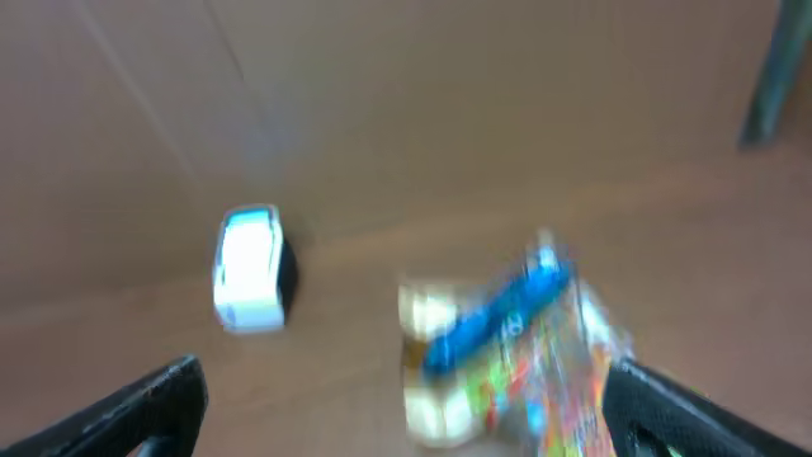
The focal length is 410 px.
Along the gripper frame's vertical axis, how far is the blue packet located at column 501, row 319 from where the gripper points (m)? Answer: 0.178m down.
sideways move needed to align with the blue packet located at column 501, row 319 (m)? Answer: 0.095m to the right.
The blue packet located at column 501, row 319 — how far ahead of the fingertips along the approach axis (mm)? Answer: About 258mm.
